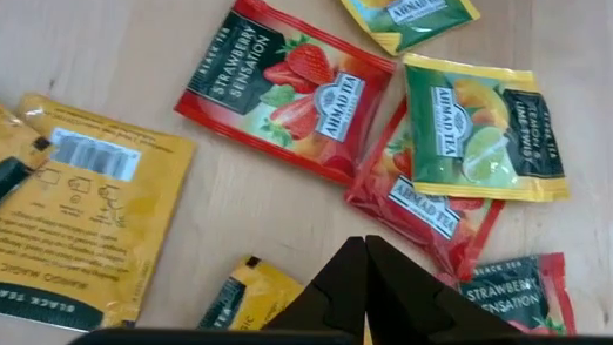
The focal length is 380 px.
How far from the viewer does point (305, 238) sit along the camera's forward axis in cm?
15.0

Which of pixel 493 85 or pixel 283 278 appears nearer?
pixel 283 278

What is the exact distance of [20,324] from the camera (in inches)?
4.92

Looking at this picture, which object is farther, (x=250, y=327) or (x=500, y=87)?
(x=500, y=87)

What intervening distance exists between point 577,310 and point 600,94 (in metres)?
0.114

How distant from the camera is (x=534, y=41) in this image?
0.196 meters

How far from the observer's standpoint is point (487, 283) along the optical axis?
0.519ft

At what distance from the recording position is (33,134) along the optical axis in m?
0.136

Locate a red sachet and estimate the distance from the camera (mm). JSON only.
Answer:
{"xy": [425, 202], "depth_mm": 158}

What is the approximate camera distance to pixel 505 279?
16.0 cm

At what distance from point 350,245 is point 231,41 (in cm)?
10.6

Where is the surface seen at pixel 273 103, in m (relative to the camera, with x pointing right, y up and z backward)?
(-0.013, 0.027, -0.154)

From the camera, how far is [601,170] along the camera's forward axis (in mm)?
187

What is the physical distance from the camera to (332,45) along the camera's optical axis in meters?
0.171

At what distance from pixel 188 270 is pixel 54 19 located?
0.361 ft

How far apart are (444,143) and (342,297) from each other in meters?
0.112

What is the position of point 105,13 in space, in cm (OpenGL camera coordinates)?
(-8.0, 6.3, -15.5)

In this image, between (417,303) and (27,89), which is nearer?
(417,303)
